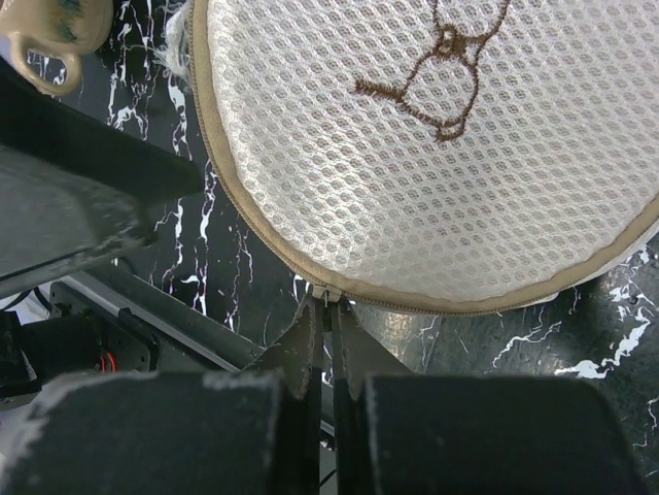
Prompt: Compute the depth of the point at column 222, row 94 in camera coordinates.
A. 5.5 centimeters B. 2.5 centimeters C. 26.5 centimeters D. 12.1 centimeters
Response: D

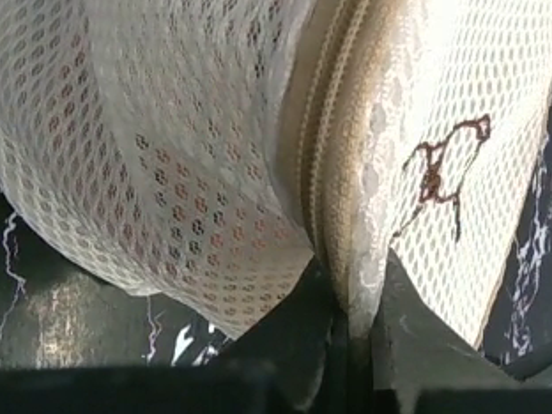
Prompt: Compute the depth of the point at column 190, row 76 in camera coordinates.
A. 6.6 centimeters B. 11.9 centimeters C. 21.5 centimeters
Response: B

